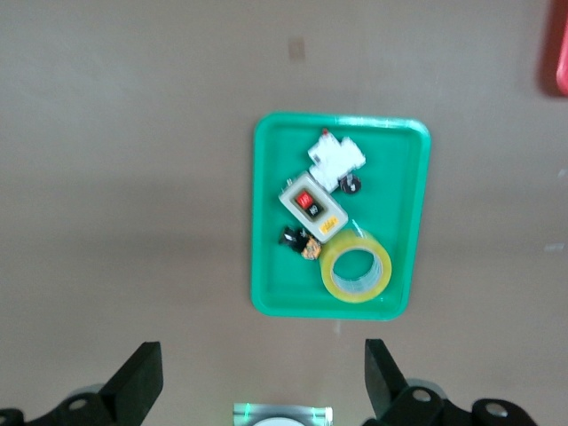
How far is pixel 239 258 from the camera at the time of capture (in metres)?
0.59

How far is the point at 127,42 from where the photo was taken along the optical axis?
50.0 centimetres

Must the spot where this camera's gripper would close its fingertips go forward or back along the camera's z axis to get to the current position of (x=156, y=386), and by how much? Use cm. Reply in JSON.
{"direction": "back", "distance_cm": 2.0}

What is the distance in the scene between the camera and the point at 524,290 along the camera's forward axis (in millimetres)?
605

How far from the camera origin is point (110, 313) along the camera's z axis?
2.019 feet

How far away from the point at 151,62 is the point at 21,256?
39.9 cm

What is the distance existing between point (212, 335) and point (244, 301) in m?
0.09

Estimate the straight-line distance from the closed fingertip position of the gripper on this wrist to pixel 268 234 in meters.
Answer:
0.41

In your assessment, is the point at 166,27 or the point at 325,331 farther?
the point at 325,331

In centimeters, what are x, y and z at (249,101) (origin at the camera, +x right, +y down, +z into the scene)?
(-5.6, -17.5, 52.2)

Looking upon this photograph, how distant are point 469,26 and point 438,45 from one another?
0.160ft

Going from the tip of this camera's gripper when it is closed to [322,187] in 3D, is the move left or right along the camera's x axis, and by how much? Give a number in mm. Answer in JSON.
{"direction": "right", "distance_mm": 64}

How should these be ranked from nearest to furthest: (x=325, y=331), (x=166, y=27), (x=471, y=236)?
(x=166, y=27) < (x=471, y=236) < (x=325, y=331)

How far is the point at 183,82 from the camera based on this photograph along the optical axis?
1.688 feet

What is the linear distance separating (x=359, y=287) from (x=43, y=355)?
59.8 centimetres

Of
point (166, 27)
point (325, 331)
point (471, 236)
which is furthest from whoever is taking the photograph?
point (325, 331)

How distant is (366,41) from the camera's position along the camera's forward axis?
1.641 ft

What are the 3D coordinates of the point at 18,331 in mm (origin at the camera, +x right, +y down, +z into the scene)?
(-492, 210, 625)

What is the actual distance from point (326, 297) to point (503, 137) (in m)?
0.39

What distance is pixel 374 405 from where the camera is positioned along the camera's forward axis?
0.13m

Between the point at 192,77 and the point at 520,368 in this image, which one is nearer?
the point at 192,77

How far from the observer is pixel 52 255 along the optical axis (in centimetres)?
58.6

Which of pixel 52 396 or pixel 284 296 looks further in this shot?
pixel 52 396

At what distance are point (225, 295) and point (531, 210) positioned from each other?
0.54 m

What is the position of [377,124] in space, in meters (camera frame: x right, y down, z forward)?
(0.136, -0.138, 0.514)

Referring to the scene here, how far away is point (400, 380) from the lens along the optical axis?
0.12 m

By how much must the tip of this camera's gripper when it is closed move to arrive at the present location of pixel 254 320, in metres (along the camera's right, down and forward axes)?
(-0.048, 0.125, 0.455)
